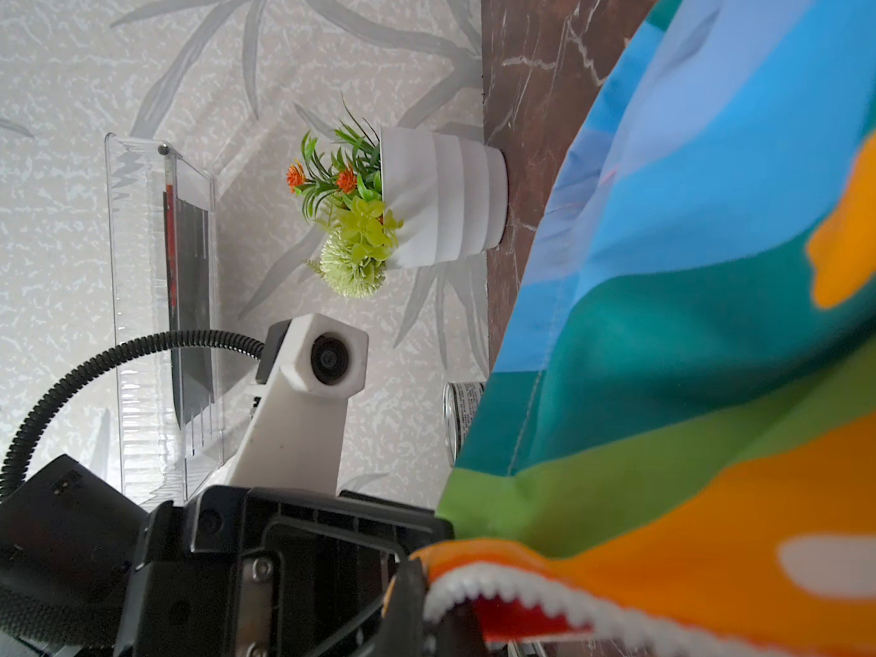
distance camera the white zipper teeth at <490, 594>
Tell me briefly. About 7.8 cm from the camera.
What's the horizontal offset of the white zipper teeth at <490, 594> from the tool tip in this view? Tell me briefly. 1.3 cm to the right, more or less.
